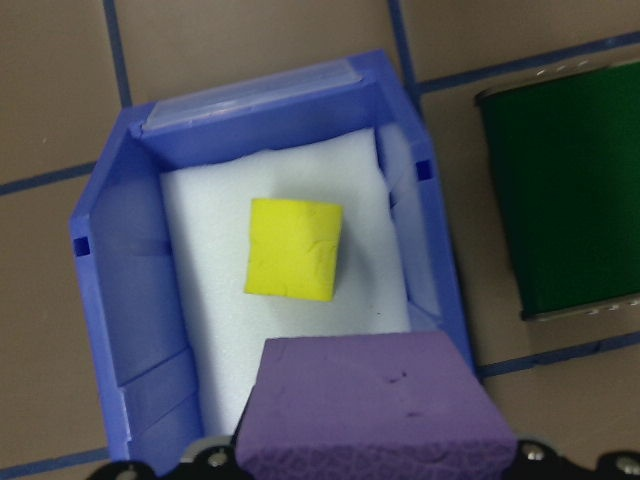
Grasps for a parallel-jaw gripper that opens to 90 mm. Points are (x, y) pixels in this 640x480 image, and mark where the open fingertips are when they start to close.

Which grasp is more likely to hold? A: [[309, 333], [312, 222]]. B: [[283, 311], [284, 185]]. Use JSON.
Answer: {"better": "B", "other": "finger_hits_object"}

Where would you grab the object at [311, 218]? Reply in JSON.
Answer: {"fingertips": [[241, 245], [353, 253]]}

